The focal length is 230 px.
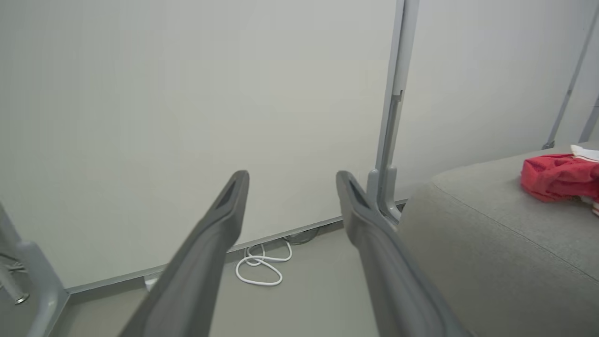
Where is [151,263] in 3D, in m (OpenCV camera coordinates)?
(-0.408, 0.285, 0.619)

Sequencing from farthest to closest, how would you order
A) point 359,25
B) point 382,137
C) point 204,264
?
point 382,137 → point 359,25 → point 204,264

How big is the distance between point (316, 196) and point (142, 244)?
0.506 m

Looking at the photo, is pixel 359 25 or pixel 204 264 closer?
pixel 204 264

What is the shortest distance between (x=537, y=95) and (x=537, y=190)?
0.975 metres

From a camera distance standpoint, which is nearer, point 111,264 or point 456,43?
point 111,264

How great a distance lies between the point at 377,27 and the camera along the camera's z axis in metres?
0.607

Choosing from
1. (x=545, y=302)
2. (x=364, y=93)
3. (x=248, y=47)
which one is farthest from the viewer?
(x=364, y=93)

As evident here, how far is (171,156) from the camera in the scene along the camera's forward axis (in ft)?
1.762

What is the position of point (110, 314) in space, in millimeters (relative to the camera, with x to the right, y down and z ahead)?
(-500, 408, 575)

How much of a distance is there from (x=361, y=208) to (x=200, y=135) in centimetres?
53.4

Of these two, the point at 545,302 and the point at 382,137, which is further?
the point at 382,137

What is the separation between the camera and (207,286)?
63mm

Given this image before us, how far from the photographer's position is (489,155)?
40.59 inches

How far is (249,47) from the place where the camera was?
0.513 metres

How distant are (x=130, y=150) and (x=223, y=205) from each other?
1.780ft

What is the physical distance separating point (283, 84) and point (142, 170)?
39.1 centimetres

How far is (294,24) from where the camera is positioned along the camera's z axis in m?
0.529

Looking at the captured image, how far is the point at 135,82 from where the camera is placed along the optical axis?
458mm

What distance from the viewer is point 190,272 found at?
0.200 feet

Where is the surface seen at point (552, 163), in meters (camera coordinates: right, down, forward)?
(0.442, 0.004, 0.377)

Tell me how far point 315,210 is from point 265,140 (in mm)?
308

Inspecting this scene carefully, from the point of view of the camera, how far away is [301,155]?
2.189 feet
